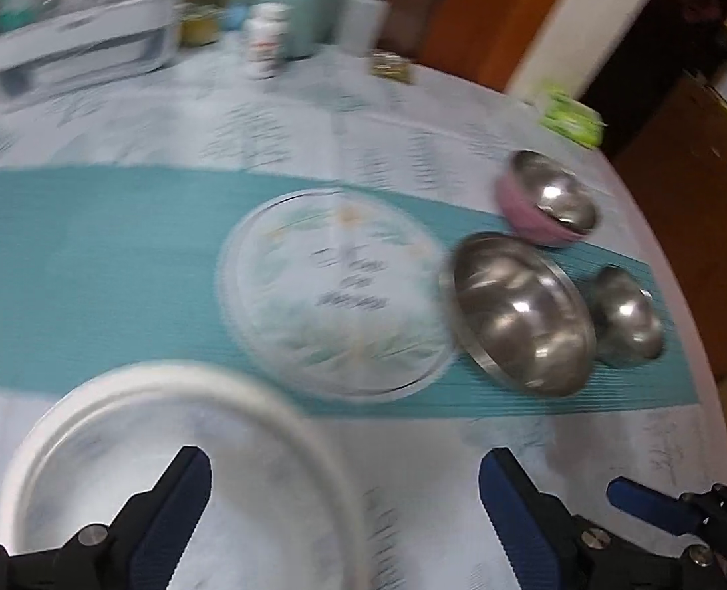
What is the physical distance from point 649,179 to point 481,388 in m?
2.131

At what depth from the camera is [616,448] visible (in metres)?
0.322

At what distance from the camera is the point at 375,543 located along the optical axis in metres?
0.222

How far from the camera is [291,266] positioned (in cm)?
32.0

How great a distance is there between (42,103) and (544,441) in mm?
661

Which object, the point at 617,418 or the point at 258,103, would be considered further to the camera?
the point at 258,103

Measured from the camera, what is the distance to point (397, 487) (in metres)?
0.247

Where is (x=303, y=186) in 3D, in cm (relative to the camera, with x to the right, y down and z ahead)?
(-5.5, -10.3, 37.5)

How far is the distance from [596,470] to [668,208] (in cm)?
196.3

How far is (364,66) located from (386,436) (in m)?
0.559

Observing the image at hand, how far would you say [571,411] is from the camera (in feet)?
1.077

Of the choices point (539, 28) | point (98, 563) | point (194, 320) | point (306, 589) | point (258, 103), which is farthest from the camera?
point (539, 28)

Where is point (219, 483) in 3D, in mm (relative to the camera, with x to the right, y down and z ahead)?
(-80, 104, 201)

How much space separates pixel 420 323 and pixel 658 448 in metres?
0.313

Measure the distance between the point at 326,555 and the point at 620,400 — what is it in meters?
0.340

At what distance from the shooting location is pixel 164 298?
0.270 m

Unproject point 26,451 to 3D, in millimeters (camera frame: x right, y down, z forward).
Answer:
(-199, 85, 166)

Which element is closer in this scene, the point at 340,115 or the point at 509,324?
the point at 509,324

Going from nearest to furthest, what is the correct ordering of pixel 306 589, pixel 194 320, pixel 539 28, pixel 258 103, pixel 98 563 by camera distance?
pixel 98 563 → pixel 306 589 → pixel 194 320 → pixel 258 103 → pixel 539 28

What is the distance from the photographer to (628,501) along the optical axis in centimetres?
16.5

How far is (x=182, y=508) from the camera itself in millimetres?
86

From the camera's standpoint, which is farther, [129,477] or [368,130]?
[368,130]

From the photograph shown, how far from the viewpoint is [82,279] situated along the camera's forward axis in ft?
0.842
